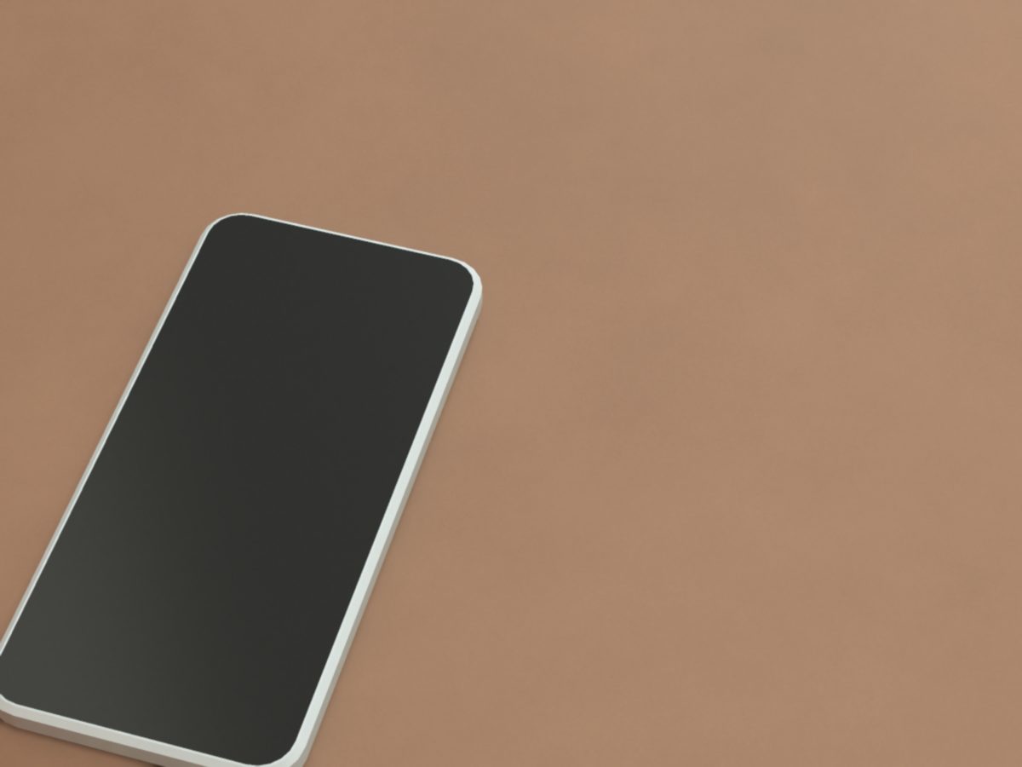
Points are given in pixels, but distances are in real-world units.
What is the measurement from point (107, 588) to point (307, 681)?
0.167 ft

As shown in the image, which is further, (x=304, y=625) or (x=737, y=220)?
(x=737, y=220)

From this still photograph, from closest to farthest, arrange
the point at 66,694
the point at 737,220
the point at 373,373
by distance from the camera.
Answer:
the point at 66,694
the point at 373,373
the point at 737,220

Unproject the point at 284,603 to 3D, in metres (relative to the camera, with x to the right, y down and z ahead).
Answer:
(-0.050, 0.048, 0.529)

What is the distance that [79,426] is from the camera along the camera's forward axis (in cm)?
57.0

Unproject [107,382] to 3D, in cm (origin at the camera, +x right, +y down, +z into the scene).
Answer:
(-9.6, 0.0, 57.8)

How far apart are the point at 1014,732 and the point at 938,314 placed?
0.382 feet

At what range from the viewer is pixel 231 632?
0.53 metres

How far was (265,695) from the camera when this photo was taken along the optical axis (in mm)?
515

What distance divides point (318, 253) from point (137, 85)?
0.08 m

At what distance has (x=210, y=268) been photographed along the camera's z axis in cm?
58.9

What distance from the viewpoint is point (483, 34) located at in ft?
2.14

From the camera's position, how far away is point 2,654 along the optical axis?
1.710 feet

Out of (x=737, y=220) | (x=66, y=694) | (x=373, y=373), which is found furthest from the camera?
(x=737, y=220)

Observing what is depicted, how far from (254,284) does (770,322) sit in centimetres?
12.6

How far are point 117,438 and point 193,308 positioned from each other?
4.1cm

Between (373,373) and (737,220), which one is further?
(737,220)

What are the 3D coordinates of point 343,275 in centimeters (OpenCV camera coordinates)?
(-4.1, -2.6, 58.8)

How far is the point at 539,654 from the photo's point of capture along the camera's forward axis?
1.743ft

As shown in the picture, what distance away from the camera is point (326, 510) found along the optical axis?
1.787 ft

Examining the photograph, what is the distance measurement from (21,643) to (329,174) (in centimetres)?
15.8

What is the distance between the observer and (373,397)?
565mm
